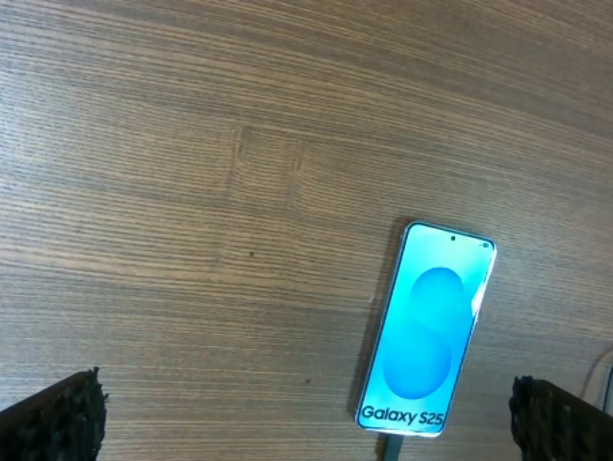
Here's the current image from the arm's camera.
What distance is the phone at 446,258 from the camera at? Depth: 29.4 cm.
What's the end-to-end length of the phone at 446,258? About 14.7 cm.
